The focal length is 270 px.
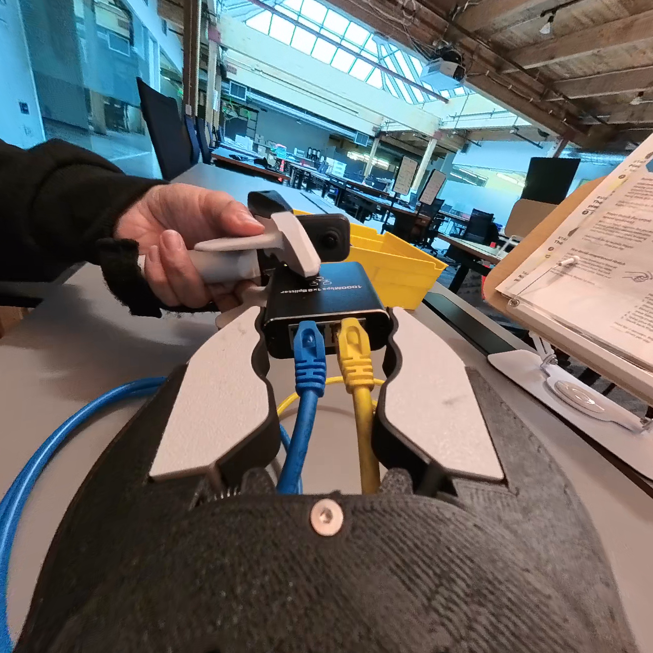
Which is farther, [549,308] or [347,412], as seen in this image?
[549,308]

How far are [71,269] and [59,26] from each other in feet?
19.194

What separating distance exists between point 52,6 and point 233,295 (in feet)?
20.035

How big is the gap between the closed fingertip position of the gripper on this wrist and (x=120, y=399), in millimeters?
175

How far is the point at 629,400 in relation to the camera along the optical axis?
2042 millimetres

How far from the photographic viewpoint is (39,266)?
0.747ft

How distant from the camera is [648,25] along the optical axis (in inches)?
124.01

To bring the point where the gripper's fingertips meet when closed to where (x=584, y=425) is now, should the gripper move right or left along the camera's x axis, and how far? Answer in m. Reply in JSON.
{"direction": "right", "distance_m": 0.332}

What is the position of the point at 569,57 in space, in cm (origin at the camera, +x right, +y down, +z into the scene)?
(344.1, -381.3, 388.5)

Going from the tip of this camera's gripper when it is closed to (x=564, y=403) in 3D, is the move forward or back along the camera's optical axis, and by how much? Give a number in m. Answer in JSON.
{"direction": "forward", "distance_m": 0.245}

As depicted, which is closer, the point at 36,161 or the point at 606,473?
the point at 36,161

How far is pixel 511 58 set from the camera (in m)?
4.597

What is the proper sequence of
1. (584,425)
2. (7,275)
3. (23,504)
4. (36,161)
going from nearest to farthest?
1. (23,504)
2. (36,161)
3. (7,275)
4. (584,425)

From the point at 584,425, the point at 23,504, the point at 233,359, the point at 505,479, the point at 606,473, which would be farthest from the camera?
the point at 584,425

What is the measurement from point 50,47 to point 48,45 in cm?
1.6

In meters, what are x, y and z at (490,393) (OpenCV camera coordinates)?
(0.048, 0.020, 0.080)

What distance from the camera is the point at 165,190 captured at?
0.637 ft

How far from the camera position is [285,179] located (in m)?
2.903

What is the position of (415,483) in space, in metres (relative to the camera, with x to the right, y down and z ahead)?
(0.022, 0.039, 0.068)

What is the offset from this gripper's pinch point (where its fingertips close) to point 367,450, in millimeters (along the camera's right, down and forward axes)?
(14, 50, -52)

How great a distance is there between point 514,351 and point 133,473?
58.5 centimetres

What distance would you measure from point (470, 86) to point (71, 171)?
22.331 feet

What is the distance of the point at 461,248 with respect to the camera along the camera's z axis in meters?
2.153

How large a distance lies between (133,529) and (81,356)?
0.244 meters

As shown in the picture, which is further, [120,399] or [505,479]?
[120,399]

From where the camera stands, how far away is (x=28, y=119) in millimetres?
3577

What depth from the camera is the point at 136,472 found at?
61mm
